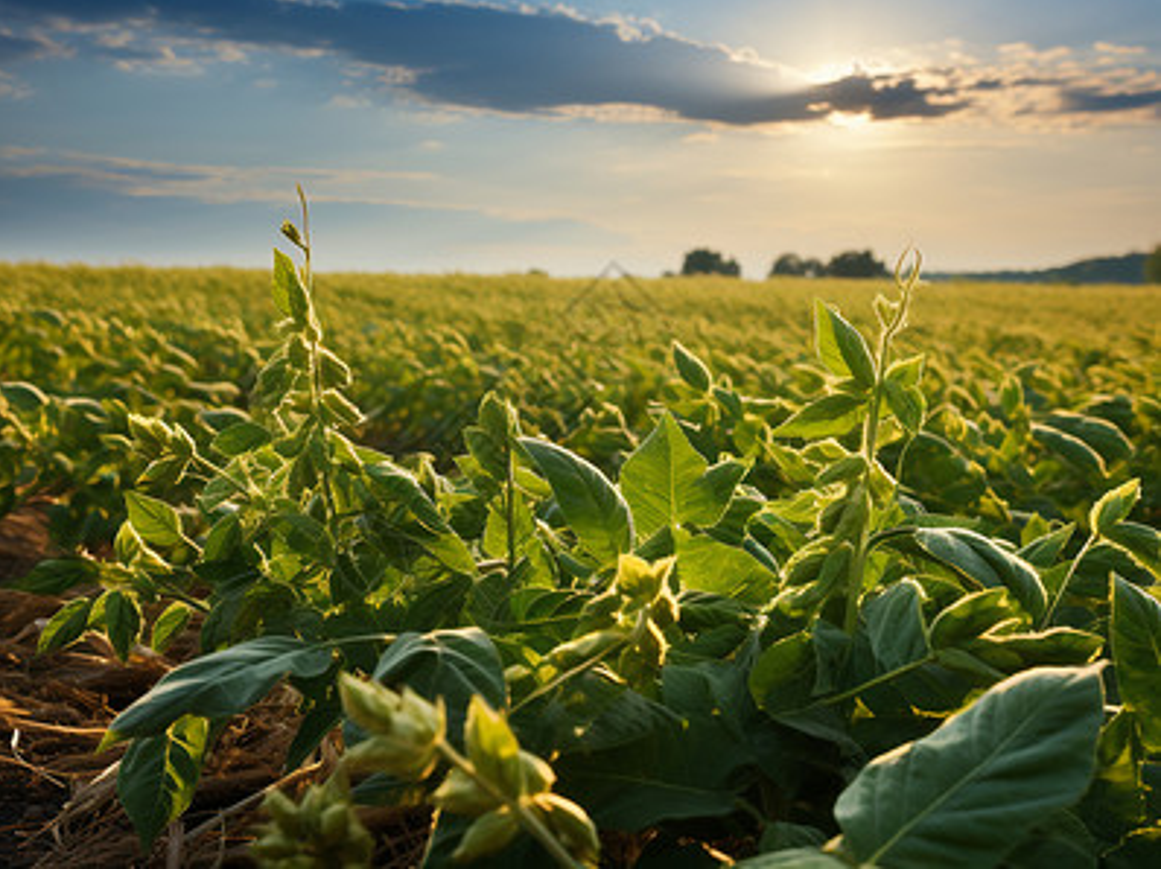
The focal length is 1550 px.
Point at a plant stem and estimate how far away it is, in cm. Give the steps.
Position in the image: (873, 450)
Edges: (847, 634), (899, 263)
Apparent size = √((899 - 847)² + (634 - 263)²) = 375 px
Real size ≈ 22.4 cm
Distance = focal length × real size / apparent size = 1550 × 22.4 / 375 = 92.6 cm
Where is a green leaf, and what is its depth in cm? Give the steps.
Position in the image: (220, 683)
Edges: (109, 727), (325, 645)
Apparent size = √((325 - 109)² + (727 - 645)²) = 231 px
Real size ≈ 12.8 cm
Distance = focal length × real size / apparent size = 1550 × 12.8 / 231 = 85.9 cm
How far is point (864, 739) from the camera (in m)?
0.93
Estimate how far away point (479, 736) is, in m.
0.68
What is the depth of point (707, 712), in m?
0.91
